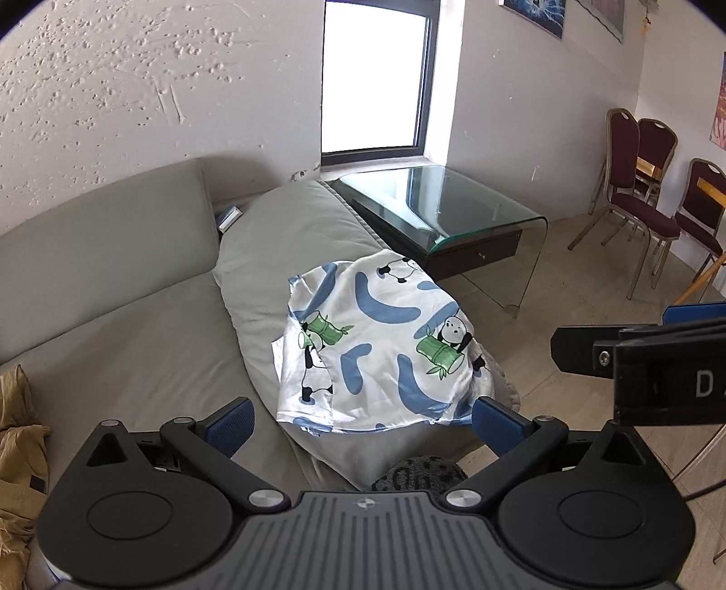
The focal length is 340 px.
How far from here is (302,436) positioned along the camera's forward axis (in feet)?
1.31

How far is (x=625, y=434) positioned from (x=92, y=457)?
5.68 inches

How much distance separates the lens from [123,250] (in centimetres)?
60.4

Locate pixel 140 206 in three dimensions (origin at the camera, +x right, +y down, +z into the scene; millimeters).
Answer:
(-508, -252, 599)

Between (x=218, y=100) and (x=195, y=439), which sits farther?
(x=218, y=100)

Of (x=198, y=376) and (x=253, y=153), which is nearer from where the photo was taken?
(x=198, y=376)

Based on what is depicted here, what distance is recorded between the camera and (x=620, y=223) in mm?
1995

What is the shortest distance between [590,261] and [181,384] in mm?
1944

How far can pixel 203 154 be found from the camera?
0.71 m

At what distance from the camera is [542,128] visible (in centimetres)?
124.0

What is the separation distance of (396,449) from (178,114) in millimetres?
841

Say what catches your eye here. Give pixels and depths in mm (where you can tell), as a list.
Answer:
- glass coffee table (449,218)
- tan garment (18,459)
- grey sofa (114,282): 607 mm
- grey cushion (272,245): 632 mm

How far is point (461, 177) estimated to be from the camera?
108.0cm

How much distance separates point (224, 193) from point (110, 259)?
35.4 centimetres

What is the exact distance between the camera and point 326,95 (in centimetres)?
83.9

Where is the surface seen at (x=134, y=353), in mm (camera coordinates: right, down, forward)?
(-422, 63, 505)

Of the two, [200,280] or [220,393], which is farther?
[200,280]

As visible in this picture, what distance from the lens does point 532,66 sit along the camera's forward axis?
3.218ft
